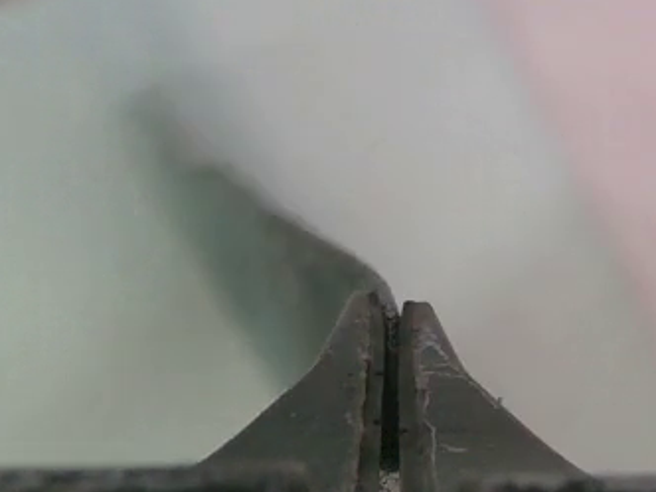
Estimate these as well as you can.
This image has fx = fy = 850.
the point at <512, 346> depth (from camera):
75cm.
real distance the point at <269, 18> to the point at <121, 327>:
26cm.
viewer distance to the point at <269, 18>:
65cm.
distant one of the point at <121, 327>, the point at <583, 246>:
The point at <583, 246>.
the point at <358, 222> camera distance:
67cm.
